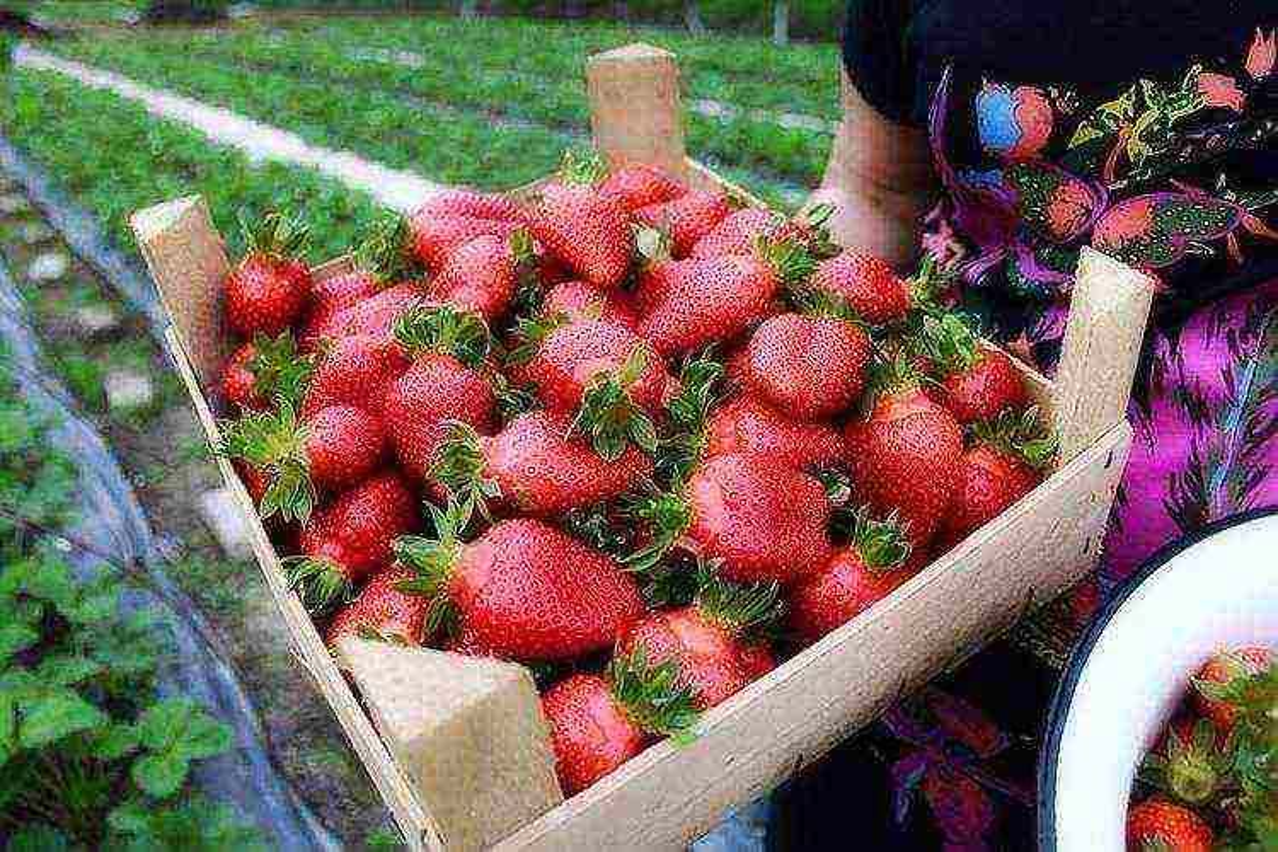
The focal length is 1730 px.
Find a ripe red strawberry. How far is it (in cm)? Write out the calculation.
Location: (522, 587)
Opposite edges: (396, 551), (638, 617)
Size in pixels = sqrt((638 - 396)^2 + (617 - 551)^2) = 251 px
Real size ≈ 6.3 cm
Distance = focal length * real size / size in pixels = 1730 * 6.3 / 251 = 43.4 cm
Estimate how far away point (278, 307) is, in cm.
53.6
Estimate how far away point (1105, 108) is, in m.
0.50
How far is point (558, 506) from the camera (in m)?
0.45
